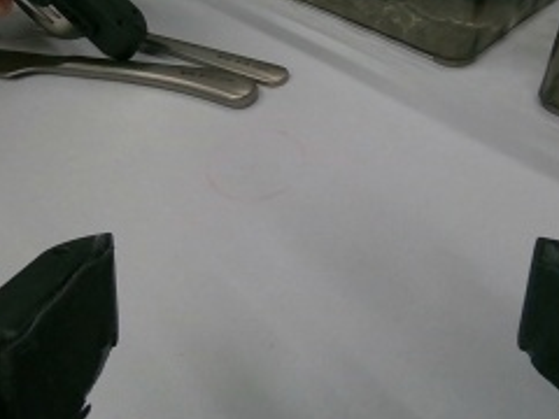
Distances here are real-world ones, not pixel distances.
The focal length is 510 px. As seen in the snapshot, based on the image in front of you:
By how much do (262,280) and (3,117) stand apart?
0.552 ft

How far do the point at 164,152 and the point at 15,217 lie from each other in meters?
0.06

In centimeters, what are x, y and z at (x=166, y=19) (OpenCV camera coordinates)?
(-6.4, -10.7, 28.5)

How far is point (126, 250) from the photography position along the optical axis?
0.589 ft

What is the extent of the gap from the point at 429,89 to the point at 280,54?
7.5 centimetres

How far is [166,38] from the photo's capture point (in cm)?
26.6

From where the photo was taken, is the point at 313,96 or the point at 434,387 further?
the point at 313,96

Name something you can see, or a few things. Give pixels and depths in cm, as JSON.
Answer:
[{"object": "knife", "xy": [89, 68], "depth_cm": 25.7}]

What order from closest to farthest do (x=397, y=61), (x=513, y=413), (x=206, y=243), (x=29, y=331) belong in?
(x=29, y=331) → (x=513, y=413) → (x=206, y=243) → (x=397, y=61)

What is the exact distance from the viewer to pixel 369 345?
144 mm

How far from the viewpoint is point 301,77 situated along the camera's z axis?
0.23 m

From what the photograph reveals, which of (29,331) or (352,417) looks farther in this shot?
(352,417)

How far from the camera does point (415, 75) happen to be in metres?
0.22

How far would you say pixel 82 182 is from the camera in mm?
206

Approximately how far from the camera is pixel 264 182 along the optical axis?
192mm

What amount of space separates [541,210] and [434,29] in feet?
0.31

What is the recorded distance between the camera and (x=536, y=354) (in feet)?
0.30

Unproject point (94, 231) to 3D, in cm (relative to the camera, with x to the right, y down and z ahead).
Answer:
(-6.9, 0.8, 18.8)
